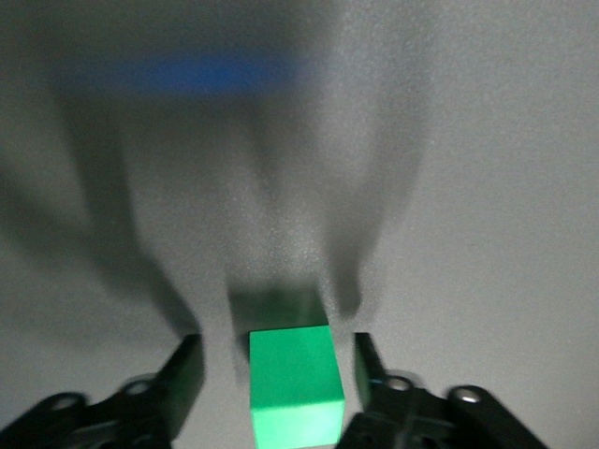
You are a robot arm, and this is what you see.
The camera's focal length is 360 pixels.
is the camera less than 23 cm away from the point at (194,173)
Yes.

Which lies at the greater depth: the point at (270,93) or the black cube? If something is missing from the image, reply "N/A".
N/A

depth from camera for the point at (97,125)
[centimetres]
9.5

Find a green cube and give the pixel. If something is missing from the image, reply "N/A".
(295,383)

